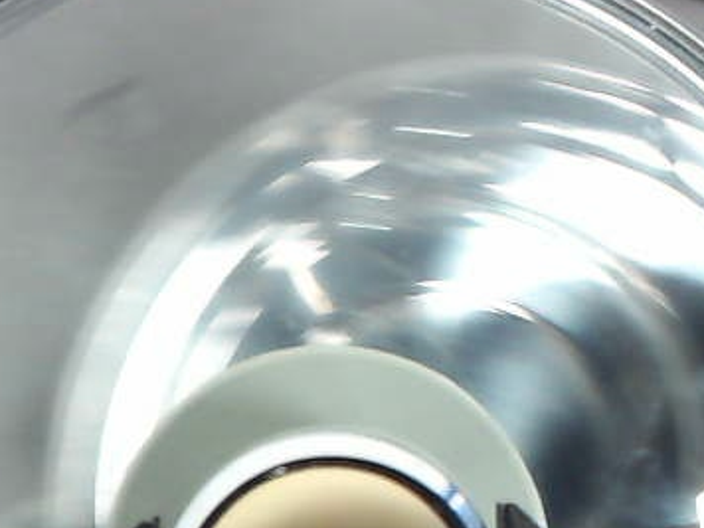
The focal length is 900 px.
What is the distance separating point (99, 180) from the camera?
0.207 metres

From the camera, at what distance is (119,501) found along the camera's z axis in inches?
5.19

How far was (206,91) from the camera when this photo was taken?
0.657 ft

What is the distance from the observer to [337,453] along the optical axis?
0.355 feet

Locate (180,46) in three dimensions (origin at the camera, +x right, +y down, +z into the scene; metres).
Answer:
(-0.036, -0.045, 0.190)

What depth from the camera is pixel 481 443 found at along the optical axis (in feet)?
0.466

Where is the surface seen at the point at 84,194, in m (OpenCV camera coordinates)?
(-0.061, -0.016, 0.207)

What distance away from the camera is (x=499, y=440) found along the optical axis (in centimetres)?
14.8

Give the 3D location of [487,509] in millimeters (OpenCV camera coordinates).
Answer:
(21, 37, 135)

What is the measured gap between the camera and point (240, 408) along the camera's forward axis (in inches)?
4.92

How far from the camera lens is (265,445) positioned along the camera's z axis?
0.110 m

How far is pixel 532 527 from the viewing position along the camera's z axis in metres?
0.097
